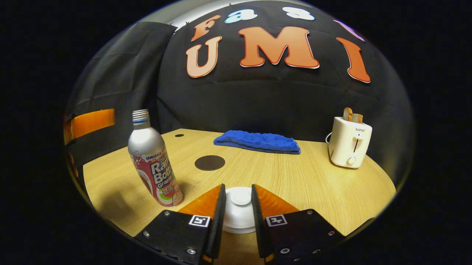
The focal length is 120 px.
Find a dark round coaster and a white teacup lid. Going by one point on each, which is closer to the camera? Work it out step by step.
Dark round coaster: at (210, 162), depth ≈ 36.8 cm
White teacup lid: at (240, 209), depth ≈ 11.3 cm
Depths: 11.3 < 36.8
Closer to the camera: white teacup lid
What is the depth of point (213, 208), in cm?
8.9
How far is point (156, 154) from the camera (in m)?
0.138
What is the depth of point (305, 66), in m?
0.366
